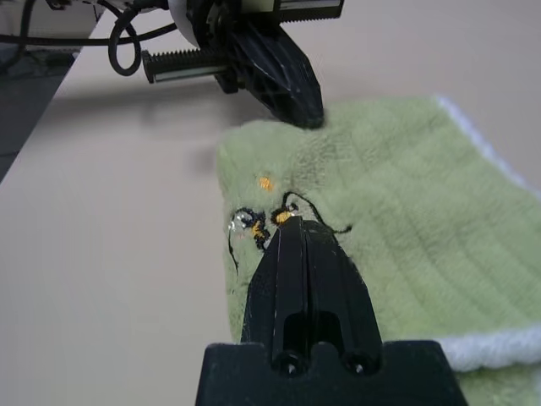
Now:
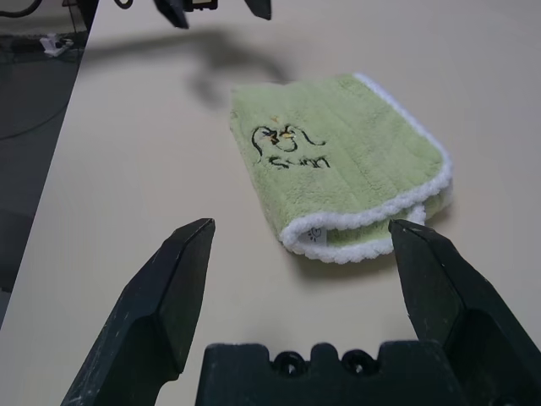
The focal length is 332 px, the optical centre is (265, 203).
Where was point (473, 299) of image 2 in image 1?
on the gripper
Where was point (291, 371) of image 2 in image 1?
on the gripper
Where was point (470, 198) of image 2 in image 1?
out of view
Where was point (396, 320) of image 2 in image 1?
out of view
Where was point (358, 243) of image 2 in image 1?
out of view
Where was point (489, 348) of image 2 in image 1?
on the gripper
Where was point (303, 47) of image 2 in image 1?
[333, 78]
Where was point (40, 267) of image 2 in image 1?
out of view
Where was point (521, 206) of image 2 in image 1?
out of view
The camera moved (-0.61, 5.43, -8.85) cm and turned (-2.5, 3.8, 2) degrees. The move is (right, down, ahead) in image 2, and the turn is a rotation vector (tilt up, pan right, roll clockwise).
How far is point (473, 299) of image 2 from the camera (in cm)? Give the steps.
Same point in image 1: it moves with the camera, so can't triangulate
Estimated depth ≈ 7.7 cm
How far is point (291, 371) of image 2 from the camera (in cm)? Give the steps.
Same point in image 1: it moves with the camera, so can't triangulate
Estimated depth ≈ 6.4 cm
